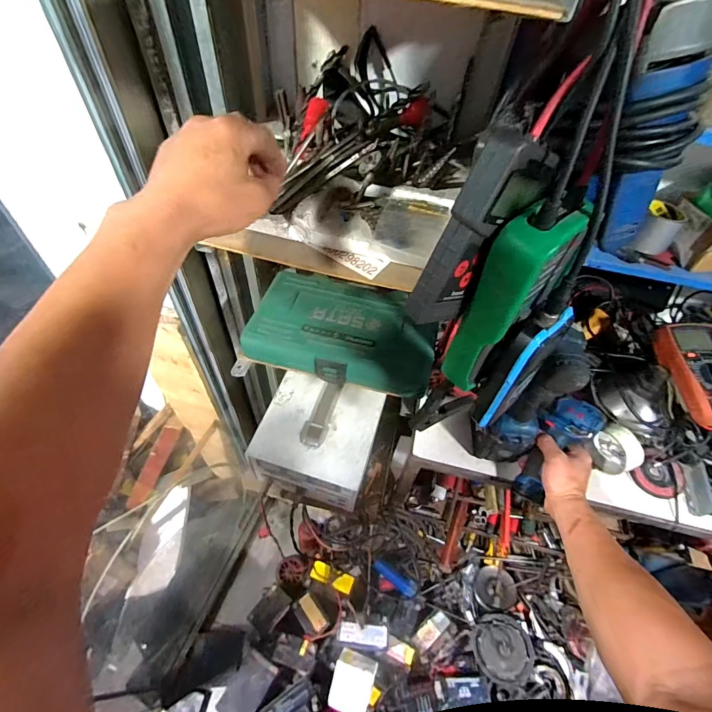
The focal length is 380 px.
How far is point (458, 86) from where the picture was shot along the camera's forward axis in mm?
466

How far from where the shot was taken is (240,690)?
1.020 metres

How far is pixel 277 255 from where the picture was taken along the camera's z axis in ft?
1.306

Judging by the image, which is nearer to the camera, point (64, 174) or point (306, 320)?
point (306, 320)

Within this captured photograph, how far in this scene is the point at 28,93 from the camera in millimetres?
660

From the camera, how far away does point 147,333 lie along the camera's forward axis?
0.265 meters

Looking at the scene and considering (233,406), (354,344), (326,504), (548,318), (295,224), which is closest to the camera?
(548,318)

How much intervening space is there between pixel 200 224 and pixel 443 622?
139.6cm

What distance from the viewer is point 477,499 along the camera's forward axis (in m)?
0.806

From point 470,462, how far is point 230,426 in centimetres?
63.5

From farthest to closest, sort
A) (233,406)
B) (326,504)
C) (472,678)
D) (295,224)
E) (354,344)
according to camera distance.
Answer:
(472,678), (233,406), (326,504), (354,344), (295,224)

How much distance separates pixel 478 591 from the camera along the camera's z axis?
1.313 metres

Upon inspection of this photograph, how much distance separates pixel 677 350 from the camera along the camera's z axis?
63.7 cm

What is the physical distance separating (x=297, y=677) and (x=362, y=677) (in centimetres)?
19.4

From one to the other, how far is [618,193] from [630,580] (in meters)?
0.415

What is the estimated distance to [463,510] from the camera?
972 millimetres

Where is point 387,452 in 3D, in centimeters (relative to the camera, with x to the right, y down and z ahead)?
(6.7, 20.6, 80.5)

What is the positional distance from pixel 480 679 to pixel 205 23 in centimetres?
160.2

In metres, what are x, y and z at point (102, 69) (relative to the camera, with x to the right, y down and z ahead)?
(-0.268, -0.303, 0.399)

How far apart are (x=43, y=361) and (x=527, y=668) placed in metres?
1.493

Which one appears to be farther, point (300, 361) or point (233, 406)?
point (233, 406)

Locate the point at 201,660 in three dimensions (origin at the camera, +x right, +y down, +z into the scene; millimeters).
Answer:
(-468, 925, 1147)

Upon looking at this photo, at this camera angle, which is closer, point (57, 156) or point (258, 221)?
point (258, 221)
